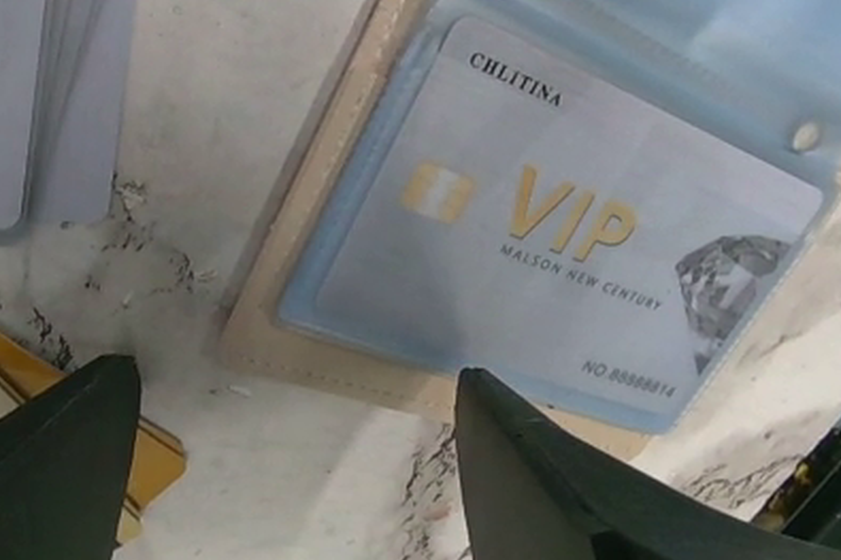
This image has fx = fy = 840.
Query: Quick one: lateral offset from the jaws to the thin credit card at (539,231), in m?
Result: Right: 0.044 m.
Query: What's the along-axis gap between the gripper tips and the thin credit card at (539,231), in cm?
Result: Approx. 1.9 cm.
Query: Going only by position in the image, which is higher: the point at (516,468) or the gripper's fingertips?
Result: The gripper's fingertips.
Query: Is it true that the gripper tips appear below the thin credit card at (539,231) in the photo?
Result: Yes.
